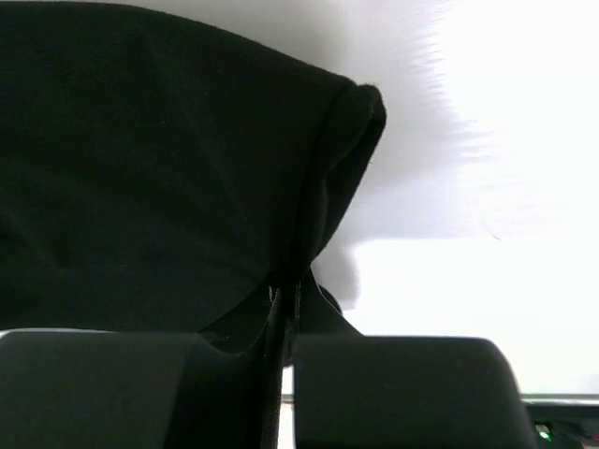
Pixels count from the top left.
pixel <352, 225> camera depth (millimeters) = 161
distance from camera to pixel <490, 354> (millimeters) = 33
pixel <233, 124> camera depth (millimeters) = 124
